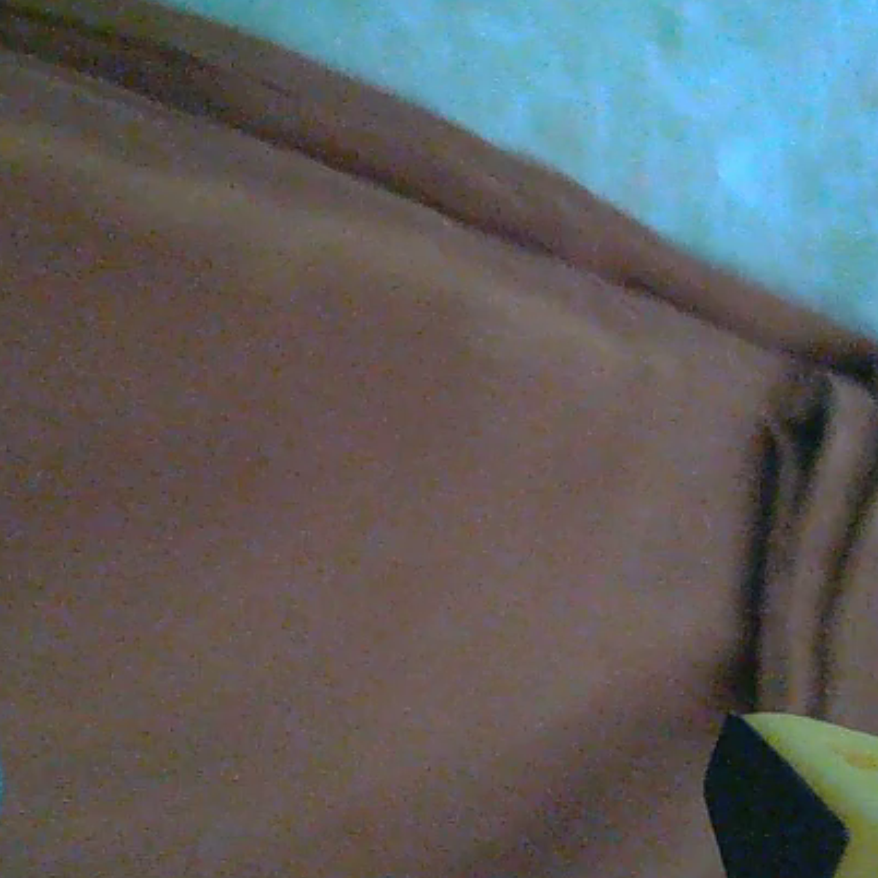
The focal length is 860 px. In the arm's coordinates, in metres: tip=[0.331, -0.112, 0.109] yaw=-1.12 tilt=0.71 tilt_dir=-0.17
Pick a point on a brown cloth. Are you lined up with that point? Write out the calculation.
Brown cloth: at (127, 385)
Where the gripper would land if it went straight down: (154, 593)
Error right in the image: about -0.007 m
Error up in the image: about 0.043 m
Image right, in the arm's axes = (cos(yaw), sin(yaw)) = (cos(-1.12), sin(-1.12)) = (0.436, -0.900)
Image up, in the arm's axes = (-sin(yaw), cos(yaw)) = (0.900, 0.436)
Move = error right * image right + error up * image up = -0.007 * (0.436, -0.900) + 0.043 * (0.900, 0.436) = (0.036, 0.025) m
New position = tip + move = (0.331, -0.112) + (0.036, 0.025) = (0.367, -0.087) m
Length of the move = sqrt(0.036^2 + 0.025^2) = 0.044 m
Lined up (within 0.02 m)? 0.044 >= 0.02, so no
